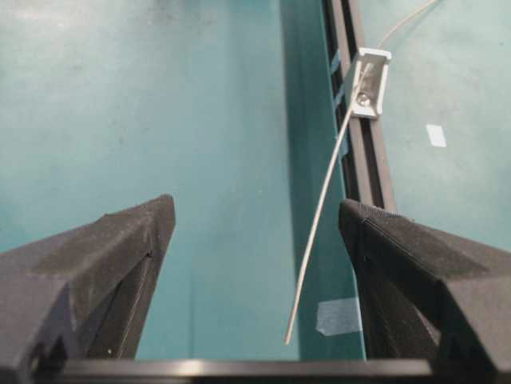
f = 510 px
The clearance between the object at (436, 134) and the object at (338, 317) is 13.2 cm.
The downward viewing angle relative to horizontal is 56 degrees.
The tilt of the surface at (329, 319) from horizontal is 1 degree.
